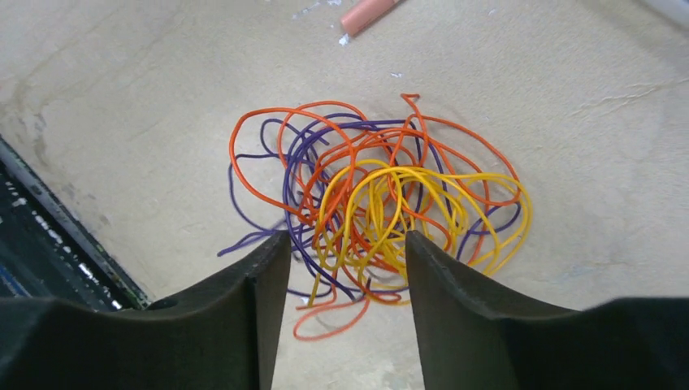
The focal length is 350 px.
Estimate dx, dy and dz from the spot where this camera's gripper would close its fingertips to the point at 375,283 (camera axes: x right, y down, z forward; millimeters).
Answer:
(17, 37, 75)

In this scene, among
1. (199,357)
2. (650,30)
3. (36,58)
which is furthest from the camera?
(36,58)

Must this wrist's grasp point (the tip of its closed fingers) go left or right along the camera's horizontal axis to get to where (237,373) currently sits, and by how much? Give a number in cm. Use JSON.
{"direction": "left", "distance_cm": 2.4}

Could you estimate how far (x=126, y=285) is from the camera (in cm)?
26.6

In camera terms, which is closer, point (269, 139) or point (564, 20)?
point (564, 20)

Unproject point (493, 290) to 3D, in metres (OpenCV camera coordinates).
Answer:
(0.033, 0.021, 0.083)

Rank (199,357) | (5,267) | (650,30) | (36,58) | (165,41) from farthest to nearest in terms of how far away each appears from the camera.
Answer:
(5,267) → (36,58) → (165,41) → (650,30) → (199,357)

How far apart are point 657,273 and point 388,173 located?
0.515 ft

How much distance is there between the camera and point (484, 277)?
95 mm

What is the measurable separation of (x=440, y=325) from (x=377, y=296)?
135 millimetres

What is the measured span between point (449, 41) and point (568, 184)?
102 millimetres

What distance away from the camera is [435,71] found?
19.8cm

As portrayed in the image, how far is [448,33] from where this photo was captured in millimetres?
193

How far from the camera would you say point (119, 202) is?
25.6 cm

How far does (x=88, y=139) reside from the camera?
0.829 feet

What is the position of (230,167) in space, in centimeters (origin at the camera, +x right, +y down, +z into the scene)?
(-8.0, -2.2, 23.3)

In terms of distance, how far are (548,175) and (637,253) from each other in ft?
0.210

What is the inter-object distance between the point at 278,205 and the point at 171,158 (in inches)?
3.51

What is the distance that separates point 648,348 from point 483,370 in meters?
0.036

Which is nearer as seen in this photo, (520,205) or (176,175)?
(520,205)

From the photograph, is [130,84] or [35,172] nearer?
[130,84]

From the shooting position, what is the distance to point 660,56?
0.575 ft

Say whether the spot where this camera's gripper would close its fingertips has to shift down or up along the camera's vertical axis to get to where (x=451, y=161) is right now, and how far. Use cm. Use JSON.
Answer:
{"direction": "up", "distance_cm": 3.8}

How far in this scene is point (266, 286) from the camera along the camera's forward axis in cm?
10.6

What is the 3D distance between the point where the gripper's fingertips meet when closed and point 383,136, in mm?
77

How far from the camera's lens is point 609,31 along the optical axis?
0.584 ft

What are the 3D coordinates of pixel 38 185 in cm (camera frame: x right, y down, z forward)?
(-24.1, -1.2, 26.9)
